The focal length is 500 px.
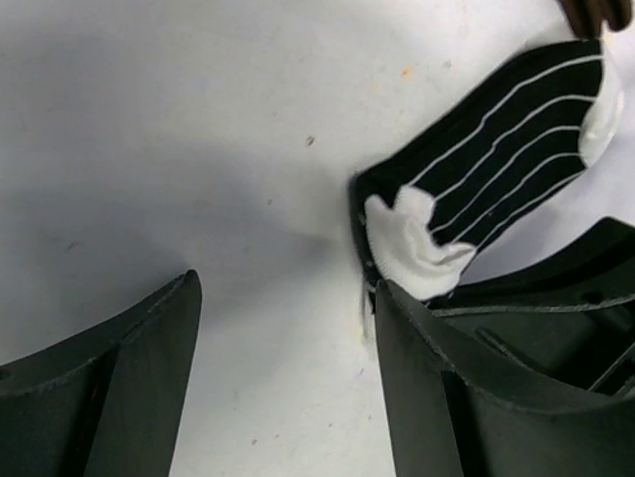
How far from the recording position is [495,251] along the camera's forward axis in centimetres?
26.5

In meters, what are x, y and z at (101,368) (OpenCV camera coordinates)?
(-0.036, 0.022, 0.082)

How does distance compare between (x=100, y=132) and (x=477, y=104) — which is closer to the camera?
(x=100, y=132)

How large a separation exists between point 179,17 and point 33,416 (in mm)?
94

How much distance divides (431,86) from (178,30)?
9.8cm

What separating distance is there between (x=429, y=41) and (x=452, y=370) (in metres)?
0.127

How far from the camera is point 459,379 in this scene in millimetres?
78

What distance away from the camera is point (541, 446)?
4.9 centimetres

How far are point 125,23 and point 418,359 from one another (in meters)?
0.096

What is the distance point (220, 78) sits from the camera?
13.0cm

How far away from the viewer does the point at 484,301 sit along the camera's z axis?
20.6cm

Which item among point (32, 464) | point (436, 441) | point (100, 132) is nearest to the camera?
point (32, 464)

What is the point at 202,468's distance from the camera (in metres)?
0.193

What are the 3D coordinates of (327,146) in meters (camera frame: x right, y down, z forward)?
(0.003, -0.030, 0.163)

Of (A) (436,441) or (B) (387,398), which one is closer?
(A) (436,441)

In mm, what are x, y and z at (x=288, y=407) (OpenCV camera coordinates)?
(-12, 71, 210)

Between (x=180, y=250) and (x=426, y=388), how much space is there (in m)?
0.084

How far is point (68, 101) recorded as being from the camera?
0.361 feet

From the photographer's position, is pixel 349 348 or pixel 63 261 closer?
pixel 63 261

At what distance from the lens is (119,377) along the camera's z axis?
0.087m

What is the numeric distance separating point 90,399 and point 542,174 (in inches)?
8.69

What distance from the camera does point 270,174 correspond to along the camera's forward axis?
15.3 centimetres

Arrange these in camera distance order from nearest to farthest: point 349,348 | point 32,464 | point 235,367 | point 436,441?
point 32,464 < point 436,441 < point 235,367 < point 349,348
